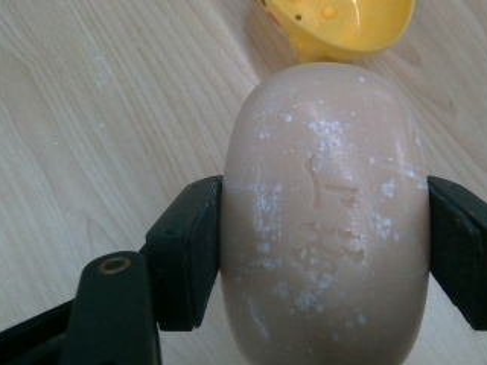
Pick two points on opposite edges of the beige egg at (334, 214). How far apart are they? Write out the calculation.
True span ≈ 4.9 cm
Opposite edges: (222, 214), (428, 214)
Apparent span = 428 − 222 = 206 px
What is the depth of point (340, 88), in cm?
7.9
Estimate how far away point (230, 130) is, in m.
0.20
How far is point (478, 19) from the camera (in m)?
0.21
